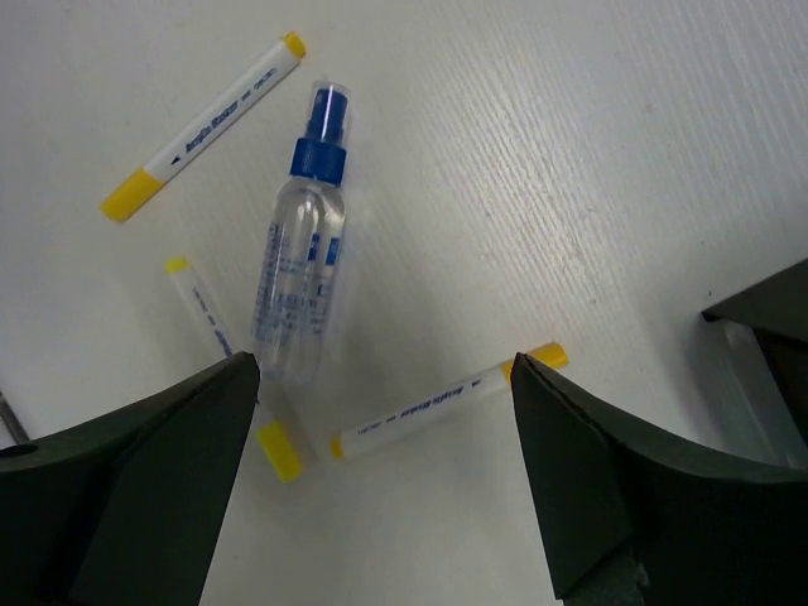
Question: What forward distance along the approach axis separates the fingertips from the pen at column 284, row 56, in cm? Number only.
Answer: 15

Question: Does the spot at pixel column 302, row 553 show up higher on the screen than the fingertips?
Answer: no

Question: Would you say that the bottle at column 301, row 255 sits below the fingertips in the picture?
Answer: no

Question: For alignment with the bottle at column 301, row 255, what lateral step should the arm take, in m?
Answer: left 0.04

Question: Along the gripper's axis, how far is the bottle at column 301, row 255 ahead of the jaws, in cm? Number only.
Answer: 8

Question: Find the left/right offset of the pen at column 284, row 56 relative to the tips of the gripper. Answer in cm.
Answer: left 5

